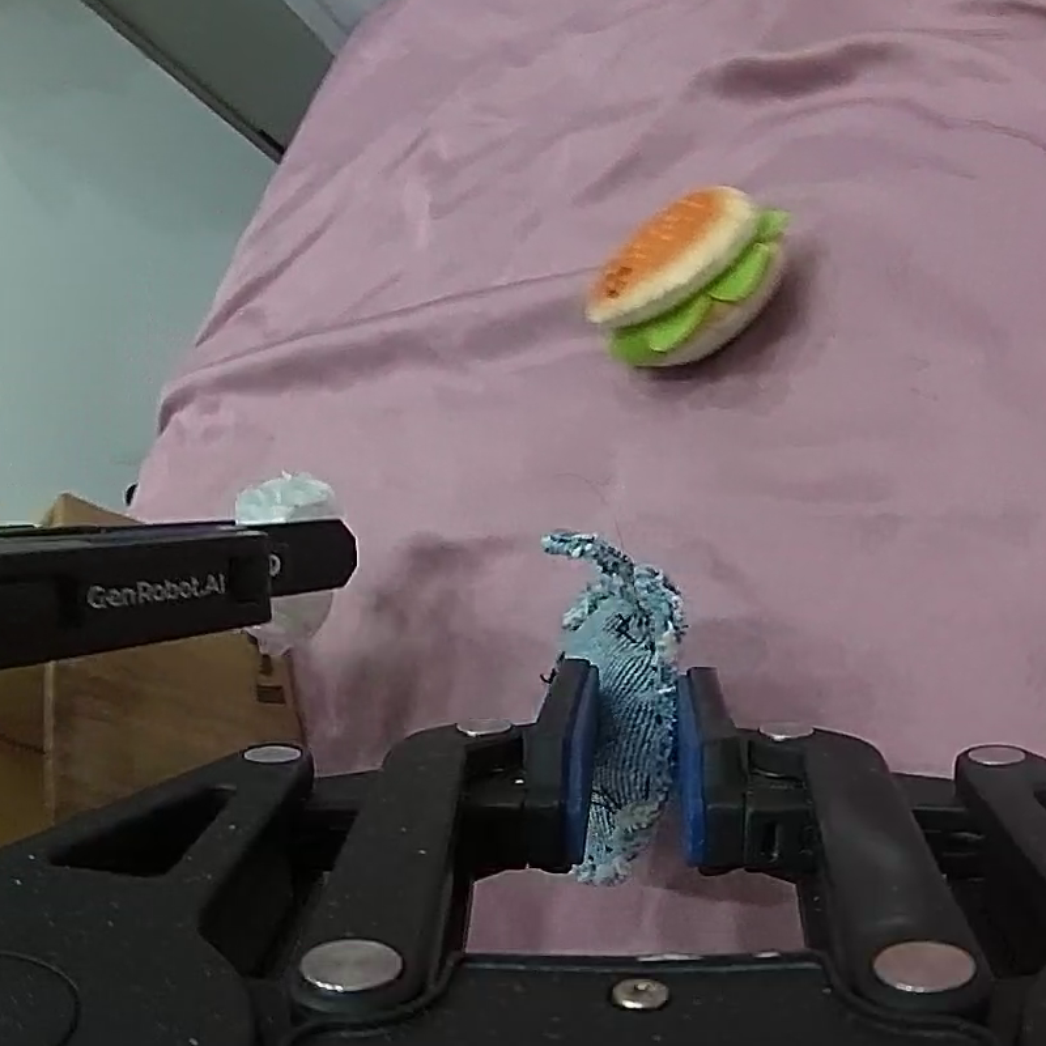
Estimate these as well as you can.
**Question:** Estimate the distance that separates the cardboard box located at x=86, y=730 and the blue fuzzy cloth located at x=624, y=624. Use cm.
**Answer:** Just about 17.9 cm.

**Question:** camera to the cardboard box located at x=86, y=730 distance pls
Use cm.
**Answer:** Close to 22.8 cm.

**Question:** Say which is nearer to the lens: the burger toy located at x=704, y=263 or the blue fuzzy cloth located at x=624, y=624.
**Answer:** The blue fuzzy cloth, I think.

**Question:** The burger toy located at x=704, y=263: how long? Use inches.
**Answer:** Around 2.2 in, longest side.

